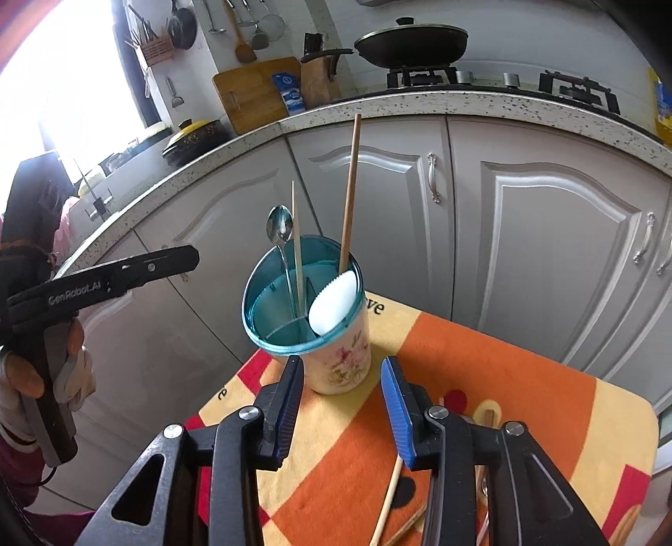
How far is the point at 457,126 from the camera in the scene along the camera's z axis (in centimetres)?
33.9

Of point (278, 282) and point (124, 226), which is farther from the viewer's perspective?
point (124, 226)

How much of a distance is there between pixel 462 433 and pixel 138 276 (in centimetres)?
17.4

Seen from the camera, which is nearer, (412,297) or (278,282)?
(278,282)

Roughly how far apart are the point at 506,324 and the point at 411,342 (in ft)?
1.425

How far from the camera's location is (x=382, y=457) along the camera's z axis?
0.221 metres

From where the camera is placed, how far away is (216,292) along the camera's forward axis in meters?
0.628

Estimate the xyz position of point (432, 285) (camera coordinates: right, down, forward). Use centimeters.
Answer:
(25.8, -3.5, 67.0)

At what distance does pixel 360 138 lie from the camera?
0.485 metres

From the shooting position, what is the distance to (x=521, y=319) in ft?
1.713

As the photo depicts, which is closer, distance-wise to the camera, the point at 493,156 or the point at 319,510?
the point at 319,510

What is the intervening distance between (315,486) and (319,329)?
168 millimetres

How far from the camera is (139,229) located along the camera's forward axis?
1.384 feet

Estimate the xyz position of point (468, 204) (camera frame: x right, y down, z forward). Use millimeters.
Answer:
(257, -185, 441)

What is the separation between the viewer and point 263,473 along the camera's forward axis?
0.233m

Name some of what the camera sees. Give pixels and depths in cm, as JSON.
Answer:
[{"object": "white plastic spoon", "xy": [334, 307], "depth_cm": 19.5}, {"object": "thin pale chopstick", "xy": [297, 244], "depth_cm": 25.9}, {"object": "floral cup holder", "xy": [340, 361], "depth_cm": 22.9}, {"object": "speckled counter", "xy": [420, 105], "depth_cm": 33.4}, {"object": "cloth-covered table", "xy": [525, 399], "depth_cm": 20.8}, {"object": "metal spoon", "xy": [279, 227], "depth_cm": 24.8}]

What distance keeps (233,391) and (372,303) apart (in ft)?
0.766

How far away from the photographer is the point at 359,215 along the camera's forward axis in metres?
0.668
